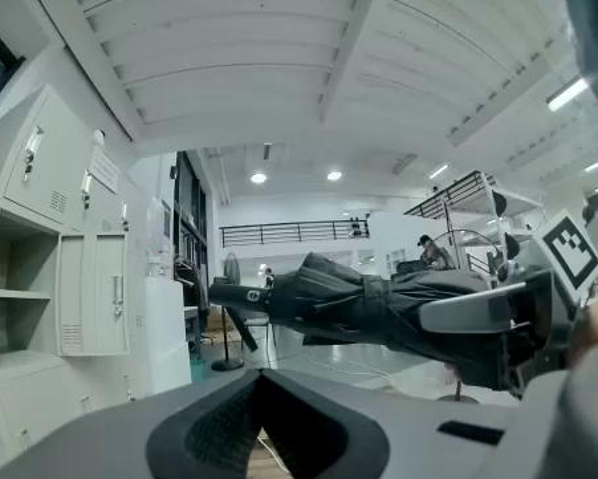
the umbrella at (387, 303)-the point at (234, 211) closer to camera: umbrella at (387, 303)
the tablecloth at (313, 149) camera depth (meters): tablecloth not visible
